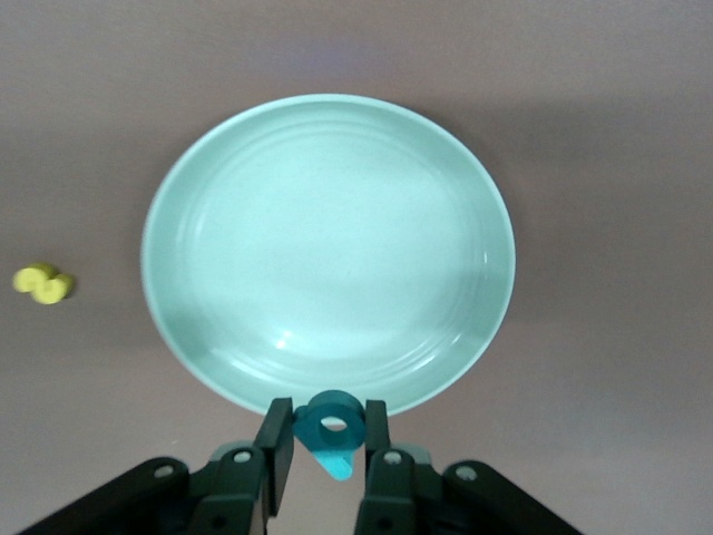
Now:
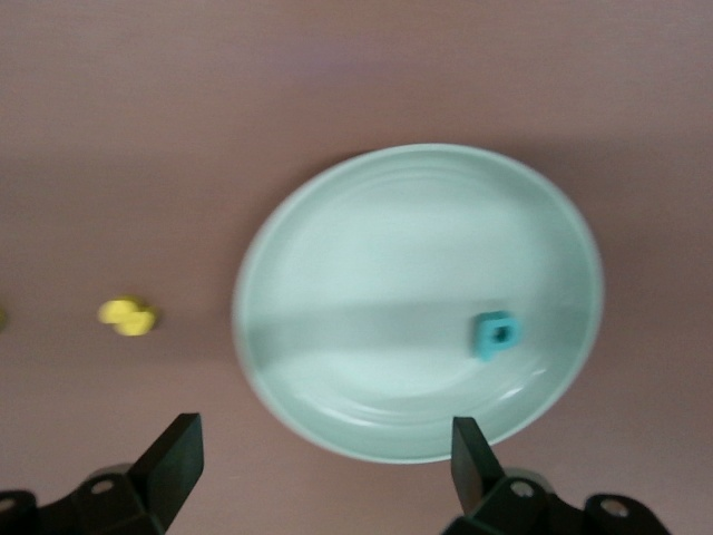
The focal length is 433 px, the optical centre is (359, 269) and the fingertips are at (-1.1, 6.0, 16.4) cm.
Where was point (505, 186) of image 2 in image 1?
[413, 140]
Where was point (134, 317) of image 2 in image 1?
[49, 285]
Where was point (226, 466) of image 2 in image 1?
[165, 431]
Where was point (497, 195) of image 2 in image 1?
[406, 153]
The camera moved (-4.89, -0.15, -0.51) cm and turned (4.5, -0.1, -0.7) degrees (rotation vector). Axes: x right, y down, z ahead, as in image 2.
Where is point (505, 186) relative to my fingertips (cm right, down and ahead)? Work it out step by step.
Same point in image 1: (413, 140)
Lens distortion: small
With the camera's turn undone = (413, 140) rotated by (-4.5, 0.1, 0.7) degrees = (414, 177)
Disparity in x = 414 − 505 = -91 px
Pixels from centre = 414 − 359 = 55 px
Depth = (focal length × move right − pixels from centre × move ahead) ÷ disparity = (433 × (-4.89) − 55 × (-0.51)) ÷ (-91) = (-2117.37 − (-28.05)) ÷ (-91) = -2089.32 ÷ (-91) = 23.0 cm
Right of the camera = (x − centre x) × depth ÷ focal length = (505 − 359) × 23.0 ÷ 433 = 7.8 cm
Down from the camera = (y − centre y) × depth ÷ focal length = (186 − 269) × 23.0 ÷ 433 = -4.4 cm
Offset = (right, down, depth) − fingertips = (7.8, -4.4, 23.0) − (-1.1, 6.0, 16.4) = (8.9, -10.4, 6.6) cm
Is that point where the fingertips would close? no
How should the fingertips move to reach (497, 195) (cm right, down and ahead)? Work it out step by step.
Same point in image 1: (406, 153)
Lens distortion: small
With the camera's turn undone = (406, 153) rotated by (-4.5, 0.1, 0.7) degrees = (407, 189)
Disparity in x = 407 − 497 = -90 px
Pixels from centre = 407 − 359 = 48 px
Depth = (focal length × move right − pixels from centre × move ahead) ÷ disparity = (433 × (-4.89) − 48 × (-0.51)) ÷ (-90) = (-2117.37 − (-24.48)) ÷ (-90) = -2092.89 ÷ (-90) = 23.3 cm
Right of the camera = (x − centre x) × depth ÷ focal length = (497 − 359) × 23.3 ÷ 433 = 7.4 cm
Down from the camera = (y − centre y) × depth ÷ focal length = (195 − 269) × 23.3 ÷ 433 = -4.0 cm
Offset = (right, down, depth) − fingertips = (7.4, -4.0, 23.3) − (-1.1, 6.0, 16.4) = (8.5, -10.0, 6.9) cm
Is that point where the fingertips would close? no
